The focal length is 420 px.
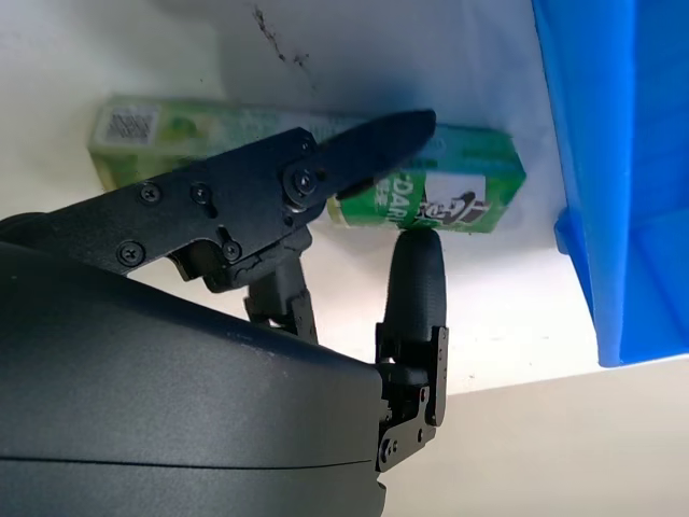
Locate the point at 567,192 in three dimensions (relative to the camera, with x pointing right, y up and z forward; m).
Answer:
(0.100, 0.031, 0.196)

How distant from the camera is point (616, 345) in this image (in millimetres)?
175

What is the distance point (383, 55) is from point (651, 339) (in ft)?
0.576

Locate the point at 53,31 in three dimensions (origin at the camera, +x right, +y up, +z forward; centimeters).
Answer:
(-8.7, 6.6, 12.1)

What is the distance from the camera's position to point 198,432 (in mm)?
59

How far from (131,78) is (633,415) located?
0.672m

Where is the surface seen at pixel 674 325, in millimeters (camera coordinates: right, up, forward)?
(148, -31, 193)

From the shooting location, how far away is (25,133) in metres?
0.151

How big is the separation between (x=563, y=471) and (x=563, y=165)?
56.6 centimetres

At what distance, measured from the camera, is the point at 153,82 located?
13.7 cm

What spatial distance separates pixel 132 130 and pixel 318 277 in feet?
0.468

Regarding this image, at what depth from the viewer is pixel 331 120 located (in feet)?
0.501

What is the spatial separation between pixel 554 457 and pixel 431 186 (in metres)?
0.596

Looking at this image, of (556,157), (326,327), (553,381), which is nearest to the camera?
(556,157)

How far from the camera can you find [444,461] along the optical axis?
62.4 cm

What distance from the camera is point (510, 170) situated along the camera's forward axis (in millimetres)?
156

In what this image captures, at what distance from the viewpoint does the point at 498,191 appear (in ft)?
0.511

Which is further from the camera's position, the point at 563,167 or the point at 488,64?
the point at 563,167

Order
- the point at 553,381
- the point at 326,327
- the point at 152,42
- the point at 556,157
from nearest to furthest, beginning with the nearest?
1. the point at 152,42
2. the point at 556,157
3. the point at 326,327
4. the point at 553,381

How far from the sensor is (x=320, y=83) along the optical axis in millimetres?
143

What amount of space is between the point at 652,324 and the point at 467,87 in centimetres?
14.4

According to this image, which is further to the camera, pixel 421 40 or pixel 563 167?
pixel 563 167

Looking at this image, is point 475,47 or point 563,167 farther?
point 563,167
